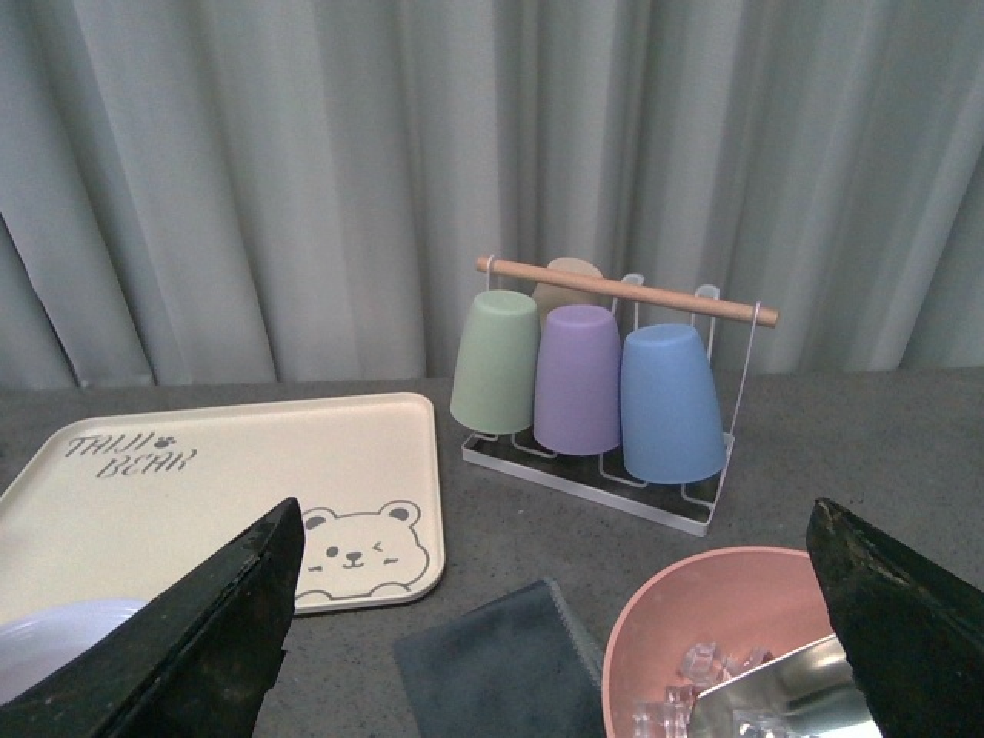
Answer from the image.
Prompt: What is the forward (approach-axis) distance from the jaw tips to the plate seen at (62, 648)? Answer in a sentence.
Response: The approach-axis offset between the TCP and the plate seen at (62, 648) is 17 centimeters.

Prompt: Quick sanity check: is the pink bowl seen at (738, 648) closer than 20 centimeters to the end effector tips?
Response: no

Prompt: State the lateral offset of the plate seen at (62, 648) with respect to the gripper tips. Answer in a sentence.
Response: Lining my fingers up with the plate seen at (62, 648) takes a sideways move of 28 centimeters left.

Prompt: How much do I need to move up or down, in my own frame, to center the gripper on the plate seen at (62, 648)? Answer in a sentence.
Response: In the wrist view, the vertical jog that puts the tool tip in line with the plate seen at (62, 648) is 27 centimeters down.

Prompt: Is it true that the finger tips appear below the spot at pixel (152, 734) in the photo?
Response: No.

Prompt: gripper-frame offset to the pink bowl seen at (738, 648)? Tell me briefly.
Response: It's 14 centimeters right, 26 centimeters down and 16 centimeters forward.

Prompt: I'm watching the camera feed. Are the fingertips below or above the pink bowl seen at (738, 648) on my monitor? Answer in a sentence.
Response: In the image, the fingertips are above the pink bowl seen at (738, 648).

